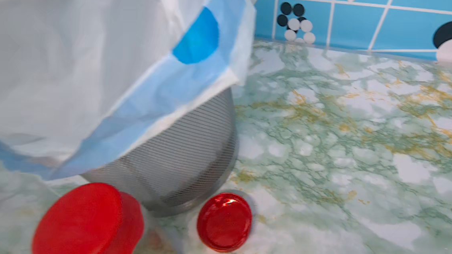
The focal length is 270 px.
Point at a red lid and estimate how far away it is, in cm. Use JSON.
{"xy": [225, 218], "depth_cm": 32.5}
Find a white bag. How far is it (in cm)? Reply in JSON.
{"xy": [36, 0], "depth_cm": 12.7}
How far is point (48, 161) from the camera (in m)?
0.17
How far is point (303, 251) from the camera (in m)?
0.30
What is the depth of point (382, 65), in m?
0.50
